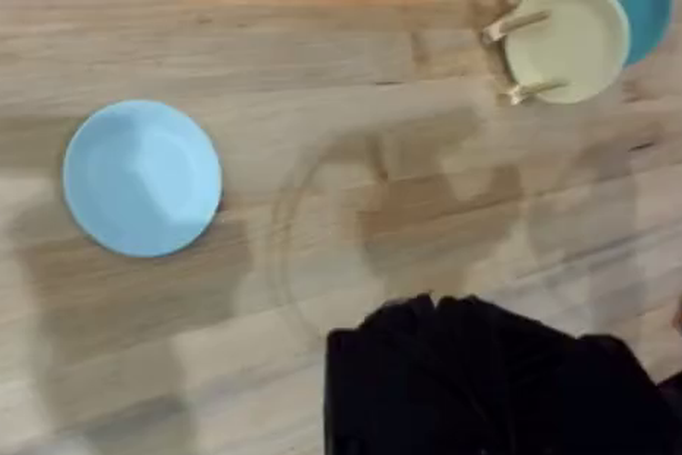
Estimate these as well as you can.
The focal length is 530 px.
(1) How broad is the pale sky-blue plate at x=142, y=177? [mm]
Solution: 115 mm
(2) What depth does the camera see the pale sky-blue plate at x=142, y=177 at? [mm]
Solution: 402 mm
(3) distance camera the cream-yellow plate at x=565, y=47
[mm]
Solution: 505 mm
